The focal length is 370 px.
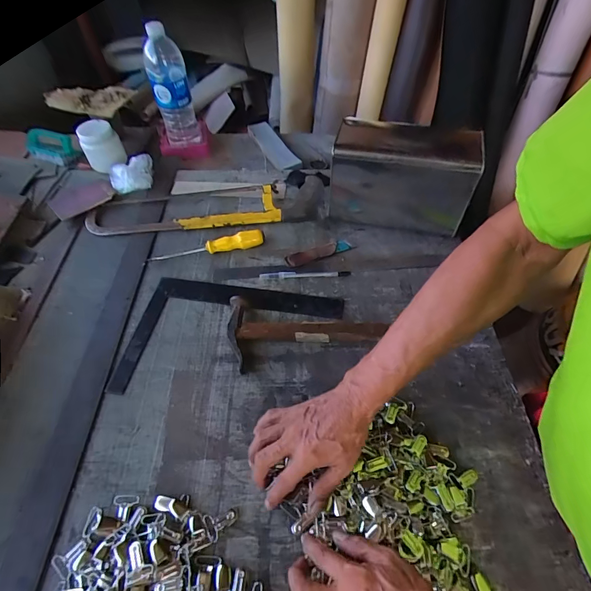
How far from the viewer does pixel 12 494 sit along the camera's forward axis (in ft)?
1.433

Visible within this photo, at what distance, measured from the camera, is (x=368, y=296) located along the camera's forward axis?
0.613 metres

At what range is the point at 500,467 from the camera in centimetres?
44.1

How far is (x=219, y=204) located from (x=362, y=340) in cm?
42.8

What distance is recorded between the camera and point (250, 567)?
0.387m

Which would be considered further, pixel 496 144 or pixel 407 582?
pixel 496 144

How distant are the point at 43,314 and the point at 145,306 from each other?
0.165 m

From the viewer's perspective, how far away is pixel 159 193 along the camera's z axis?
76.6 centimetres

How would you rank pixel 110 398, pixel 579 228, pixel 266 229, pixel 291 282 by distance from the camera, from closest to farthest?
pixel 579 228 → pixel 110 398 → pixel 291 282 → pixel 266 229

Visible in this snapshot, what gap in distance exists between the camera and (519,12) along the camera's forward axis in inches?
41.90

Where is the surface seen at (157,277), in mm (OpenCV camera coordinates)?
(-237, -30, 630)

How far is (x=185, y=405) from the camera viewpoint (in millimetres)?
497

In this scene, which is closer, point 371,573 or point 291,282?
point 371,573

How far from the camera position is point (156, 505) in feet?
1.377

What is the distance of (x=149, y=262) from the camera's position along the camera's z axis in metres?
0.651

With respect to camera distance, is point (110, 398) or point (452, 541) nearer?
point (452, 541)

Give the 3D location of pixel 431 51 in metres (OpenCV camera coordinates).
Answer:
(0.434, -0.779, 1.176)

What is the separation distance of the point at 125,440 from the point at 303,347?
26.5 centimetres

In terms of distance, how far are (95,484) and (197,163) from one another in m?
0.667

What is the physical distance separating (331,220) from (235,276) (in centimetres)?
22.2

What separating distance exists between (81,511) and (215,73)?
1.532 meters

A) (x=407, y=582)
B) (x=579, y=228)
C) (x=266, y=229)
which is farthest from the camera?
(x=266, y=229)

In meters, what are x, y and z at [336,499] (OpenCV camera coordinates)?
(0.047, 0.229, 0.413)
